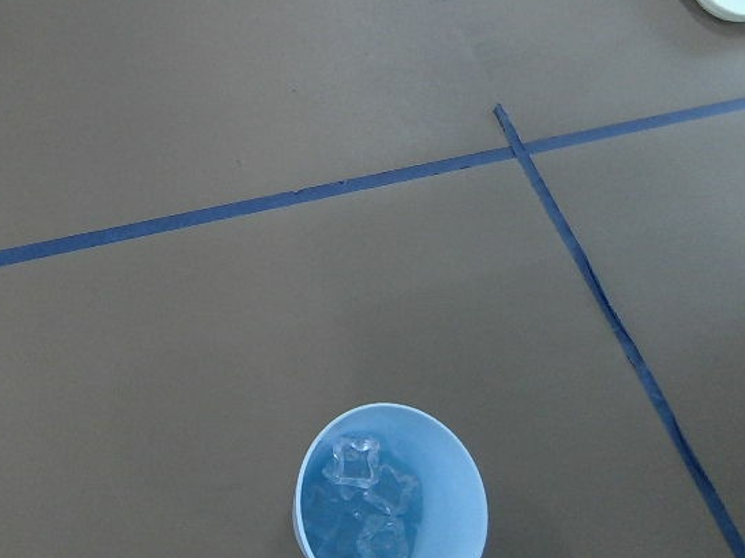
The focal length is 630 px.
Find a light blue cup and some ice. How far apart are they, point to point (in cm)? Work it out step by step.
Light blue cup: at (452, 534), depth: about 26.5 cm
Ice: at (382, 542), depth: about 29.7 cm
Offset across the image: about 3.2 cm
Depth offset = 29.7 - 26.5 = 3.2 cm
Total distance = sqrt(offset across the image^2 + depth offset^2) = sqrt(3.2^2 + 3.2^2) = 4.5 cm
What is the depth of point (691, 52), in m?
0.524
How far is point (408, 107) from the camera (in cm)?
44.9
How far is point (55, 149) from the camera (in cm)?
38.8
